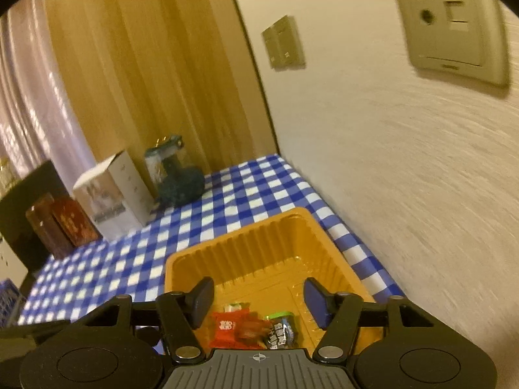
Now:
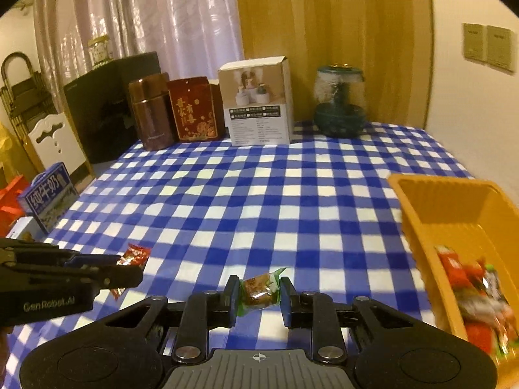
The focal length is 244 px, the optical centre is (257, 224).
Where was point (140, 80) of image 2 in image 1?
[32, 208]
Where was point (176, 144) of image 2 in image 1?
[74, 250]
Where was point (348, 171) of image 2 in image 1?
[178, 244]
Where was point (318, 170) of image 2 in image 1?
[156, 252]
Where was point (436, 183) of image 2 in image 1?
[214, 246]
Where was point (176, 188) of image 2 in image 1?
[72, 293]
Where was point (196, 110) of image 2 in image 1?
[75, 221]
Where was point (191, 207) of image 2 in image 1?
[79, 309]
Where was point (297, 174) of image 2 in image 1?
[141, 261]
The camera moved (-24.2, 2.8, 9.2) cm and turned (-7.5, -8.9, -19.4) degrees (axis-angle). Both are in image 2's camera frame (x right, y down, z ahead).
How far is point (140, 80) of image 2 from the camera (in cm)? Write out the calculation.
In image 1: (32, 208)
Lens distortion: too large to triangulate
Depth ≈ 46.7 cm
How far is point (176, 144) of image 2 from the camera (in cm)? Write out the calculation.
In image 1: (74, 250)
Lens distortion: too large to triangulate
Depth ≈ 58.5 cm
